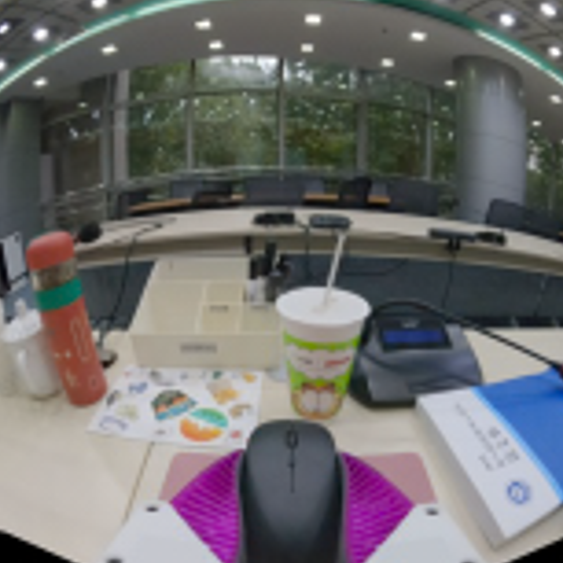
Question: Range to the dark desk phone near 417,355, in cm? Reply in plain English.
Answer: The distance from the camera to the dark desk phone near 417,355 is 40.3 cm.

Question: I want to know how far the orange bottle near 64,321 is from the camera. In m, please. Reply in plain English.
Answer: From the viewpoint of this photo, the orange bottle near 64,321 is 0.314 m away.

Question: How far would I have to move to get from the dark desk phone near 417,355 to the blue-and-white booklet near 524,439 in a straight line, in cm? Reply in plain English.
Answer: distance from the dark desk phone near 417,355 to the blue-and-white booklet near 524,439 is roughly 19.1 cm

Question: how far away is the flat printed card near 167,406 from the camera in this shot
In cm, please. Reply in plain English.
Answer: The estimated depth of the flat printed card near 167,406 from the camera is 36.0 cm.

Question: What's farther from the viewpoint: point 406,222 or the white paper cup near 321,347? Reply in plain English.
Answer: Of the two, point 406,222 and the white paper cup near 321,347, the farther is point 406,222.

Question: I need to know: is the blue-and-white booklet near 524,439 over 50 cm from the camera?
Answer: no

